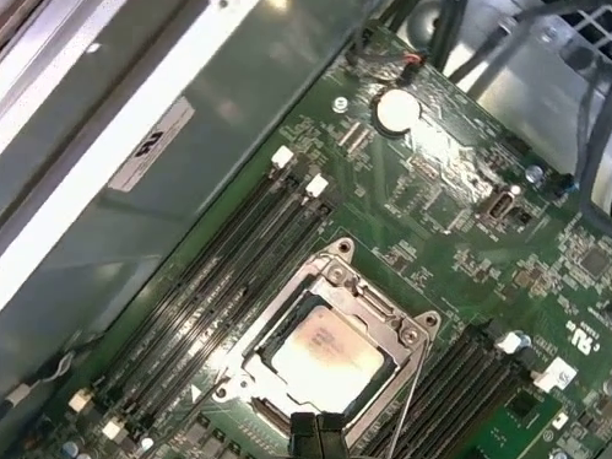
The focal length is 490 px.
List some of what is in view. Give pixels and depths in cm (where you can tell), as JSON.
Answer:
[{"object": "cpu cover", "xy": [378, 317], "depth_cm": 23.5}, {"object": "thin wire locking lever", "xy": [405, 412]}]

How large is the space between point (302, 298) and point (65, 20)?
0.655 feet

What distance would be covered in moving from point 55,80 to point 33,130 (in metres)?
0.01

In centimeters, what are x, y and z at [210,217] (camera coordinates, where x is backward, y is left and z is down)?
(-23.8, 4.7, -0.6)

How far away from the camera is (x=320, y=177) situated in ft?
0.73

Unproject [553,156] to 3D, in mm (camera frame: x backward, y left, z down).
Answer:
(-258, -128, -38)

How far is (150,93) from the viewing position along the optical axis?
0.298ft

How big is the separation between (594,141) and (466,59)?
8.8cm

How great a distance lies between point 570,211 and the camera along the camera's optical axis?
9.62 inches

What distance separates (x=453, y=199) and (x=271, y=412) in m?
0.14

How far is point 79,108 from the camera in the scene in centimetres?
8.9

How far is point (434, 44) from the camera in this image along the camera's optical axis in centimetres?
25.4

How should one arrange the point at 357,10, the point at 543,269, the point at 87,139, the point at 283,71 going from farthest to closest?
the point at 543,269 → the point at 357,10 → the point at 283,71 → the point at 87,139

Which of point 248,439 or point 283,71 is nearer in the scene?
point 283,71

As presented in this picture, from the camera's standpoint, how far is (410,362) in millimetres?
237

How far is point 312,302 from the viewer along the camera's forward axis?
0.23m

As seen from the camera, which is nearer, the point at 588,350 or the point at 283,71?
the point at 283,71

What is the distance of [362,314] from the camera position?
232mm
